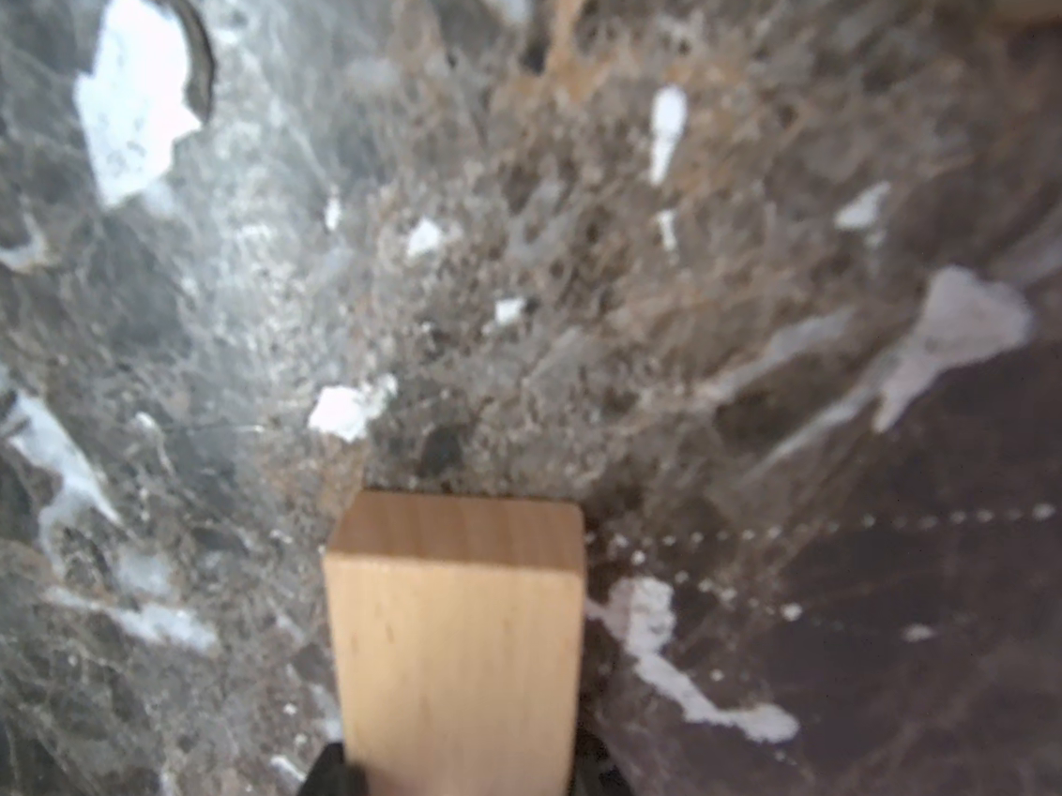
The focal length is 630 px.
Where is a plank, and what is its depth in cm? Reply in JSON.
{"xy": [454, 578], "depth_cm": 7.2}
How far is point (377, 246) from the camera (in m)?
0.07
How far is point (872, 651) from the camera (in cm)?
8.2
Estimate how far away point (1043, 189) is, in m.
0.06
